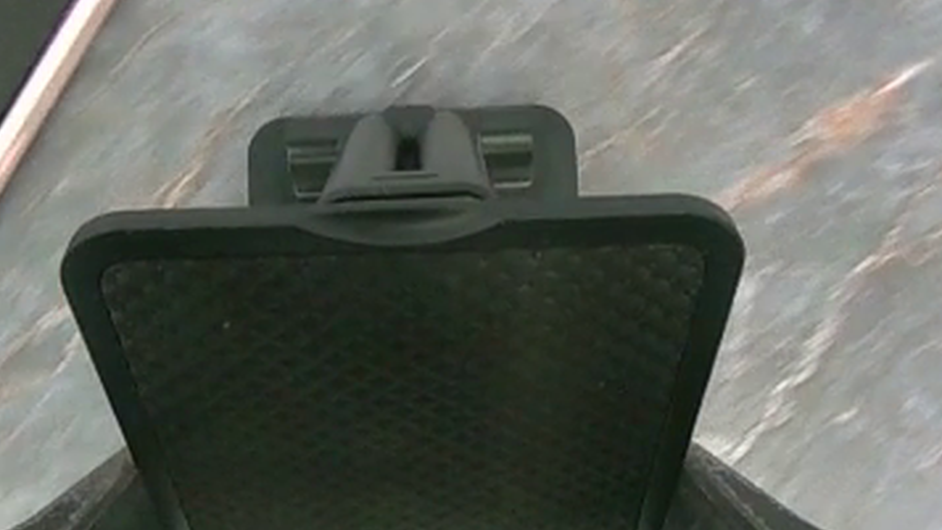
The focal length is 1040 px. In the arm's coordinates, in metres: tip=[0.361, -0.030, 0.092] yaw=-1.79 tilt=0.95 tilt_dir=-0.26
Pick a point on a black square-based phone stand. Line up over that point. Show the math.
Black square-based phone stand: at (405, 383)
Spot straight below the gripper: (420, 465)
Error right in the picture ≈ -0.004 m
Error up in the picture ≈ 0.011 m
Picture right, in the arm's axes = (cos(yaw), sin(yaw)) = (cos(-1.79), sin(-1.79)) = (-0.217, -0.976)
Picture up, in the arm's axes = (-sin(yaw), cos(yaw)) = (0.976, -0.217)
Move = error right × picture right + error up × picture up = -0.004 × (-0.217, -0.976) + 0.011 × (0.976, -0.217) = (0.012, 0.002) m
Target = tip + move = (0.361, -0.030) + (0.012, 0.002) = (0.373, -0.028) m
Length of the move = √(0.012² + 0.002²) = 0.012 m
Lined up already (within 0.02 m)? 0.012 < 0.02, so yes
